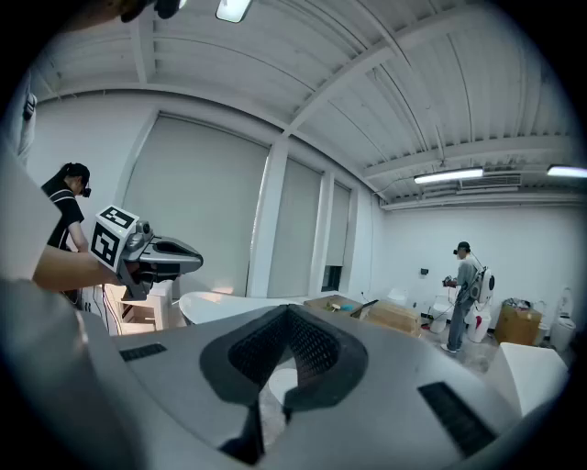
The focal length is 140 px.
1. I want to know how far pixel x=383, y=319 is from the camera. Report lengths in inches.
46.0
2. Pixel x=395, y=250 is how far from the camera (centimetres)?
288.4
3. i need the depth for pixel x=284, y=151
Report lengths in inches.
65.2
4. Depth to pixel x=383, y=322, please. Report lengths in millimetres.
1143
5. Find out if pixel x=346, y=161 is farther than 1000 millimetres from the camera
yes
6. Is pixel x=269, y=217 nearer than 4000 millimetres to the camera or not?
yes
